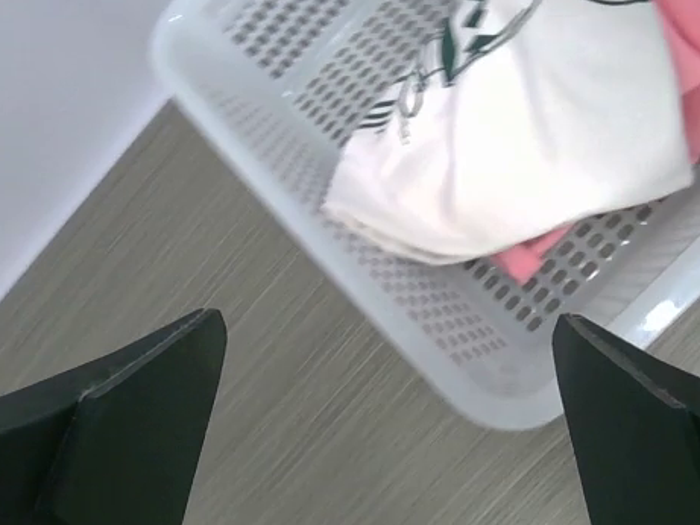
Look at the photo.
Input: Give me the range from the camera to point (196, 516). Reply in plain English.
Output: Point (196, 516) lies at roughly 44.2 cm from the camera.
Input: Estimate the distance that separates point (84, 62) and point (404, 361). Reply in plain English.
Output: Between point (84, 62) and point (404, 361), the distance is 33.6 cm.
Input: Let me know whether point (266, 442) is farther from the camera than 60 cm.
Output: Nope.
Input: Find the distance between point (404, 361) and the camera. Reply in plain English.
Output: Point (404, 361) lies at roughly 39.9 cm from the camera.
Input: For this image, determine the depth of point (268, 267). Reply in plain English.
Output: Point (268, 267) appears at a camera distance of 45.8 cm.
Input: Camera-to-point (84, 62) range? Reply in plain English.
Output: Looking through the camera, point (84, 62) is about 47.3 cm away.
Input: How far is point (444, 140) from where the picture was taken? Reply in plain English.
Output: The estimated depth of point (444, 140) from the camera is 33.0 cm.
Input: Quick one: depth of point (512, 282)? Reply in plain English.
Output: From the lens, point (512, 282) is about 37.6 cm away.
